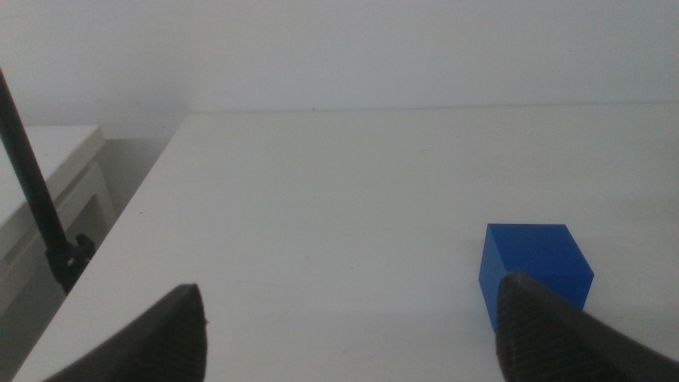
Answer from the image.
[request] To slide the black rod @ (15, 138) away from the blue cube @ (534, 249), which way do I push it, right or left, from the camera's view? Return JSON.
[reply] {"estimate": "left"}
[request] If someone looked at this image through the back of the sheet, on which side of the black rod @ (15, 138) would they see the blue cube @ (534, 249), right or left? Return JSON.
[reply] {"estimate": "left"}
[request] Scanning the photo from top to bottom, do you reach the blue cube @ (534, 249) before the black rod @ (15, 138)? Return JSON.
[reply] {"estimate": "no"}
